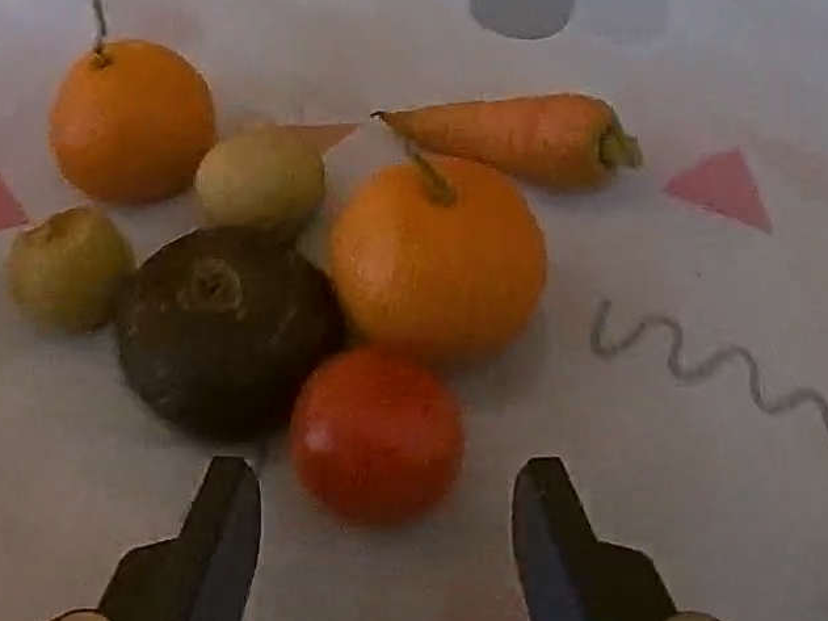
1. Counting pixel rows from the top of the image, which of the red tomato at pixel (375, 427) or the carrot has the higher row index?
[A] the red tomato
[B] the carrot
A
2. If fog creeps into the image from the bottom edge, which of the dark round fruit at pixel (230, 321) or the red tomato at pixel (375, 427) is swallowed first?
[A] the red tomato
[B] the dark round fruit
A
3. If I flick the carrot sideways toward whichever left-or-right border of the image is closest, does it go right or left?
[A] left
[B] right
B
4. To crop the carrot out of the photo while keeping the dark round fruit at pixel (230, 321), which edge should you trim from: top or bottom?
[A] top
[B] bottom
A
5. Putting the red tomato at pixel (375, 427) and the carrot in a lunchbox without changing their sideways order in the image, on which side does the red tomato at pixel (375, 427) end up: left or right?
[A] right
[B] left
B
6. Suppose someone mistakenly exchanged the positions of the dark round fruit at pixel (230, 321) and the red tomato at pixel (375, 427). Would the dark round fruit at pixel (230, 321) end up on the right or left of the red tomato at pixel (375, 427) from this camera's view?
[A] right
[B] left
A
